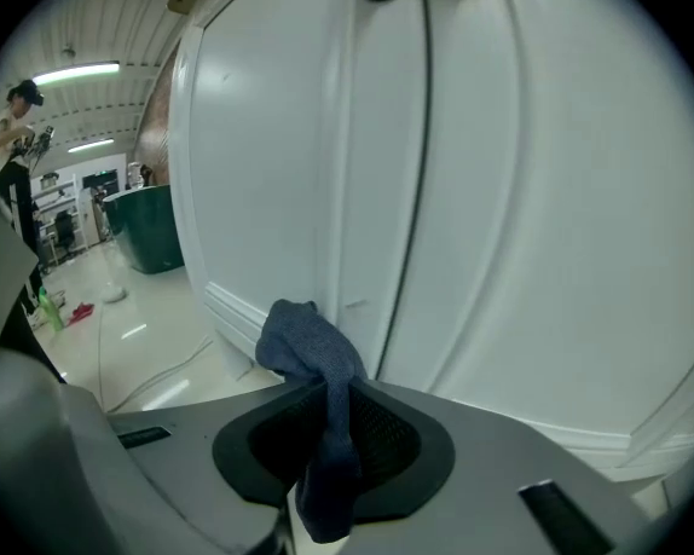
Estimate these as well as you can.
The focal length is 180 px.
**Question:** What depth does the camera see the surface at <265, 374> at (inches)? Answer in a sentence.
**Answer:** From where the picture was taken, the surface at <265, 374> is about 15.3 in away.

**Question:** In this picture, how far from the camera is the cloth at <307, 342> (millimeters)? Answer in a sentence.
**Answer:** The cloth at <307, 342> appears at a camera distance of 102 mm.

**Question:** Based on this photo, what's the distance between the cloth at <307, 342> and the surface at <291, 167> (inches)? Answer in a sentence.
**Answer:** A string stretched from the cloth at <307, 342> to the surface at <291, 167> would measure 4.6 in.

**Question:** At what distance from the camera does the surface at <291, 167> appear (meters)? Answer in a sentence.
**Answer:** The surface at <291, 167> is at a depth of 0.113 m.

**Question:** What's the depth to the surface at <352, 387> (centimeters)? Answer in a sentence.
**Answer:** The depth of the surface at <352, 387> is 9.2 cm.

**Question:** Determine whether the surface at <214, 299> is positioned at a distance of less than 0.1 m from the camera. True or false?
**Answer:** false

